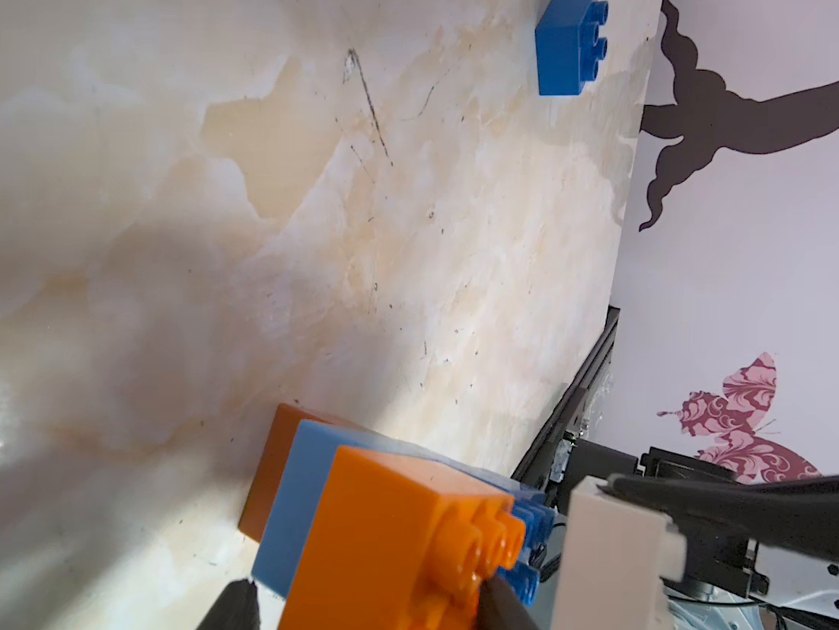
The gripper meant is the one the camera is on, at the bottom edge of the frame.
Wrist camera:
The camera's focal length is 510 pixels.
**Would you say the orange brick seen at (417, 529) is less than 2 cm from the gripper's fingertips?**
no

